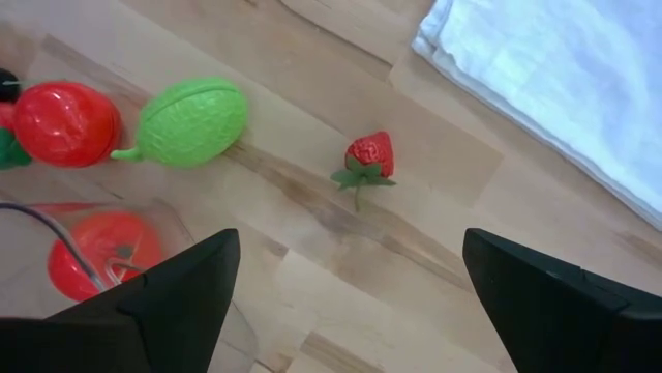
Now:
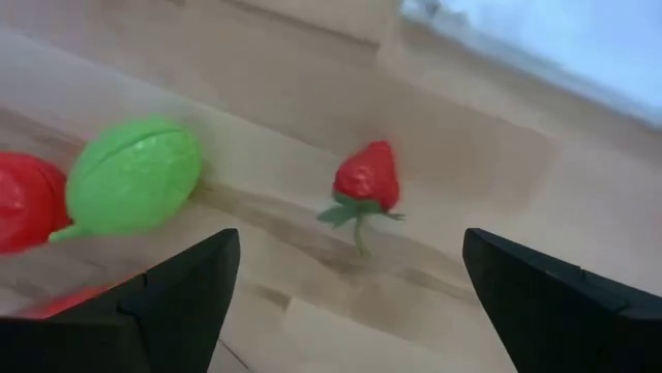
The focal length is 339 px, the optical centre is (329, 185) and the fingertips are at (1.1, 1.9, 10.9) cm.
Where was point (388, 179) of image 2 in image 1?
[387, 155]
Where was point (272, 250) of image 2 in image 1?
[283, 206]
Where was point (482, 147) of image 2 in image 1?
[452, 151]
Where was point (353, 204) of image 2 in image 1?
[359, 168]
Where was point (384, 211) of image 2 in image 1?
[381, 177]
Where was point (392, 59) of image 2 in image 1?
[399, 77]
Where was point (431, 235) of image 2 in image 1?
[408, 211]
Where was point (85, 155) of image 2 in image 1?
[151, 104]
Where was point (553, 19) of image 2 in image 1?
[511, 71]
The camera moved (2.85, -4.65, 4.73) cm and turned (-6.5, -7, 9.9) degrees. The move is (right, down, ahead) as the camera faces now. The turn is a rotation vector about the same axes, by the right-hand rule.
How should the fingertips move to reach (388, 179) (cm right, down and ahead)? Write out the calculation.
Match in image 1: (387, 155)
Lens distortion: small
Without the rotation = (387, 155) rotated by (6.5, 7, -9.9) degrees = (422, 101)
Shift in y = 101 - 179 = -78 px
Pixels from centre = 101 - 185 = -84 px
Depth = (focal length * move down - pixels from centre * move ahead) / shift = (339 * (-4.65) - (-84) * 4.73) / (-78) = (-1576.35 - (-397.32)) / (-78) = -1179.03 / (-78) = 15.1 cm
Right of the camera = (x - centre x) * depth / focal length = (388 - 329) * 15.1 / 339 = 2.6 cm
Down from the camera = (y - centre y) * depth / focal length = (179 - 185) * 15.1 / 339 = -0.3 cm
From the fingertips = (right, down, depth) - fingertips = (2.6, -0.3, 15.1) - (1.1, 1.9, 10.9) = (1.5, -2.2, 4.2) cm
Between the fingers? no
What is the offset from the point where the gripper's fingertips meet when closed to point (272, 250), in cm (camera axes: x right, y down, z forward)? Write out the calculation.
Match in image 1: (283, 206)
Lens distortion: small
Without the rotation = (283, 206) rotated by (6.5, 7, -9.9) degrees = (326, 172)
Shift in y = 172 - 250 = -78 px
Pixels from centre = 172 - 185 = -13 px
Depth = (focal length * move down - pixels from centre * move ahead) / shift = (339 * (-4.65) - (-13) * 4.73) / (-78) = (-1576.35 - (-61.49)) / (-78) = -1514.86 / (-78) = 19.4 cm
Right of the camera = (x - centre x) * depth / focal length = (272 - 329) * 19.4 / 339 = -3.3 cm
Down from the camera = (y - centre y) * depth / focal length = (250 - 185) * 19.4 / 339 = 3.7 cm
From the fingertips = (right, down, depth) - fingertips = (-3.3, 3.7, 19.4) - (1.1, 1.9, 10.9) = (-4.4, 1.8, 8.5) cm
Between the fingers? no
